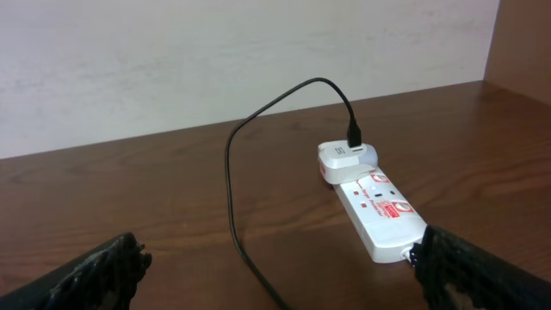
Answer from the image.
How far left or right of the fingertips is the white adapter located at x=347, y=164?
Right: 3.5 in

Estimate how much forward motion is left before the fingertips come level with the white adapter located at x=347, y=164.
Approx. 9.2 in

